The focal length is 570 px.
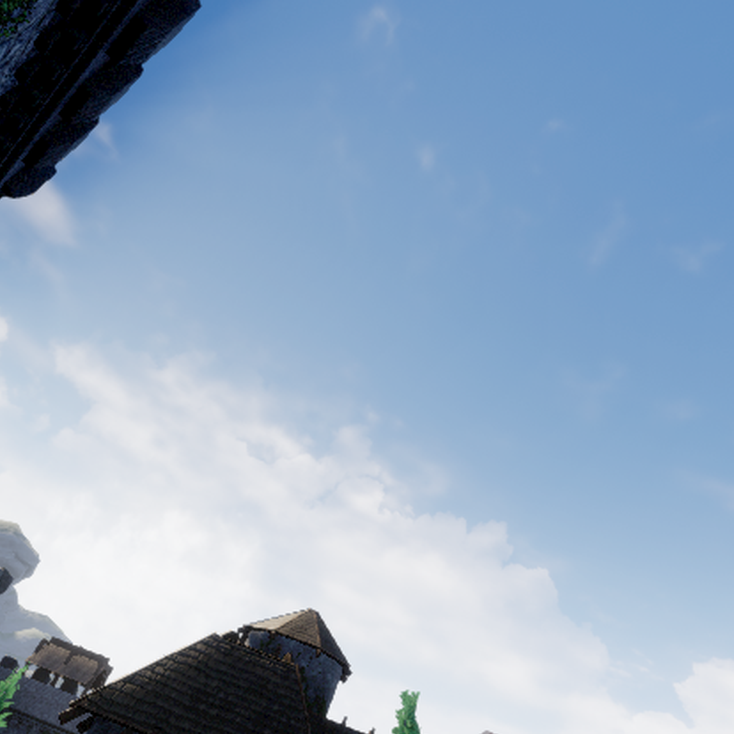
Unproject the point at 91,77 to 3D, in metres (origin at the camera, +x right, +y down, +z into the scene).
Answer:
(-6.06, -6.26, 14.11)

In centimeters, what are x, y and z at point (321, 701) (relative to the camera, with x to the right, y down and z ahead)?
(-223, 1698, 2669)

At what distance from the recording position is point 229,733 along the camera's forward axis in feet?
48.1

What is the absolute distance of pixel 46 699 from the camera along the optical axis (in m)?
48.1

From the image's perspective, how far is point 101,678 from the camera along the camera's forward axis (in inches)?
2053

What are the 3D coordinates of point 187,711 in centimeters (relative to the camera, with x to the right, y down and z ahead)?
(-500, 972, 1498)

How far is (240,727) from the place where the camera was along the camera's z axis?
14.9 m

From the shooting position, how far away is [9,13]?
29.2ft

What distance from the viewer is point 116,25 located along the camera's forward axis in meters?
11.5

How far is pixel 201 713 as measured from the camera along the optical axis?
49.3 ft

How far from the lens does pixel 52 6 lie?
10048mm

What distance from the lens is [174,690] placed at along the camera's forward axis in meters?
15.5
